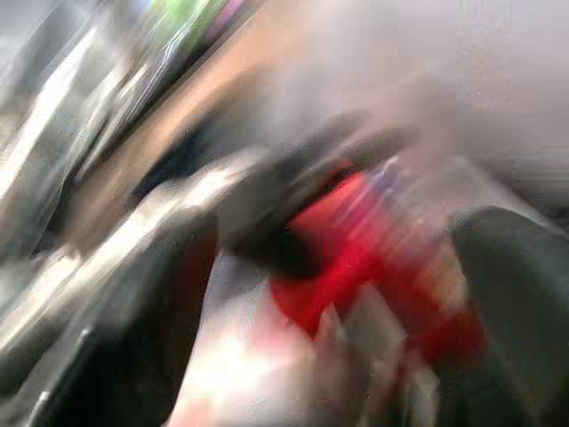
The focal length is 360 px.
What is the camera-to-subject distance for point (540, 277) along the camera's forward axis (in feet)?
0.225

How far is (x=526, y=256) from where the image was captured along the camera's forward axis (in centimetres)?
7.3

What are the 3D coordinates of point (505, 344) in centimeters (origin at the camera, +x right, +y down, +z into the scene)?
(4.9, 3.0, 7.9)

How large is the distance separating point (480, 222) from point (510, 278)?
0.78 inches

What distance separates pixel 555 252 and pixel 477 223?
0.070 ft

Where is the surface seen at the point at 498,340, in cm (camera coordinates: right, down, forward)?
(4.9, 3.0, 8.2)

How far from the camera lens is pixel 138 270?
65 millimetres

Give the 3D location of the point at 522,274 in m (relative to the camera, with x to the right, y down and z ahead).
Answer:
(0.048, 0.013, 0.073)

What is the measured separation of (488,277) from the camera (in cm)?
8.3

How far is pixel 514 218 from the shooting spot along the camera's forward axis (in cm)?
9.1

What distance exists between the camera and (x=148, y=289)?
6.3 cm

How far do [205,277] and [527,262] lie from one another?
0.232ft

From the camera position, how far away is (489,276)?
83 mm

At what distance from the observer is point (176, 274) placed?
2.80 inches

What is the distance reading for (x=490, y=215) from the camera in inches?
3.74
